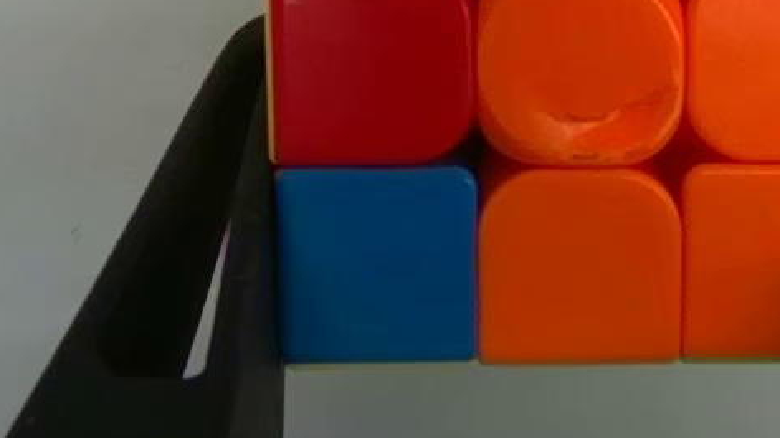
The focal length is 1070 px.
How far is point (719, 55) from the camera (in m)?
0.103
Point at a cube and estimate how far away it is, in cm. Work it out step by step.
Location: (375, 223)
Edges: (376, 168), (379, 360)
Span in the image = √((379 − 376)² + (360 − 168)²) = 192 px
Real span ≈ 1.9 cm
Depth = focal length × real span / span in the image = 1070 × 1.9 / 192 = 10.6 cm
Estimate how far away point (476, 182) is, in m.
0.106
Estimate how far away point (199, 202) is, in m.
0.105
